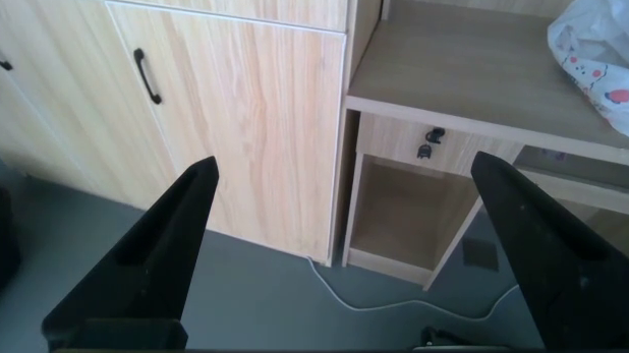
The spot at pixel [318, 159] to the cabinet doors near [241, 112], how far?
Approximately 7.4 in.
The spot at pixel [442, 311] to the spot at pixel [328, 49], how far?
Approximately 34.6 in.
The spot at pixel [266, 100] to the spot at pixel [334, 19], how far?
Approximately 8.3 in.
